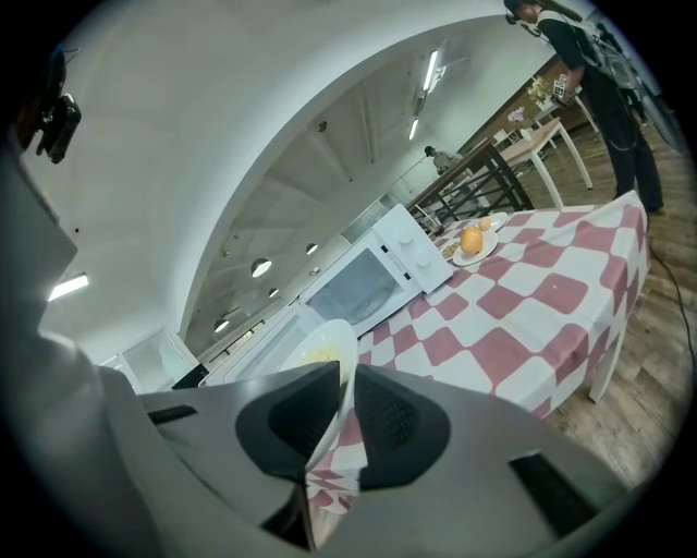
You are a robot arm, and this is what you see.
Is it the case that the spot at 233,358 lies farther from the camera than the spot at 202,225? (Y/N)
Answer:
N
How far off is the spot at 252,146 from whoever took this picture? [millimeters] Roughly is fine.
Answer:
1075 mm
Can you tell how much farther the camera is from the spot at 277,193 than from the spot at 306,314? [millimeters] Roughly is fine.
Answer:
2593 mm
Need depth of the spot at 417,315 from the camera. [millimeters] Roughly is fine.
Answer:
406 mm
The spot at 457,347: less than 500 mm from camera? (Y/N)
Answer:
Y
How far do you reckon the spot at 202,225 is from the spot at 233,358? [millimeters] Roughly is fine.
Answer:
1849 mm
